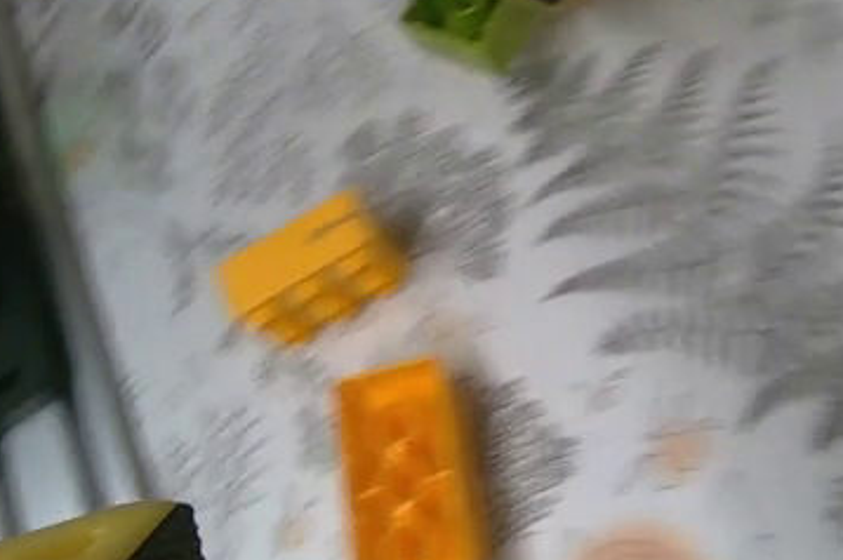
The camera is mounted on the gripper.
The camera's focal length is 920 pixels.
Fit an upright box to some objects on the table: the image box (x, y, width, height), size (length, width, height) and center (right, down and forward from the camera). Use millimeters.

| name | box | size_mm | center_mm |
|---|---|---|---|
| orange toy brick | [217, 191, 190, 155] | [48, 24, 32] | [-29, 0, 286] |

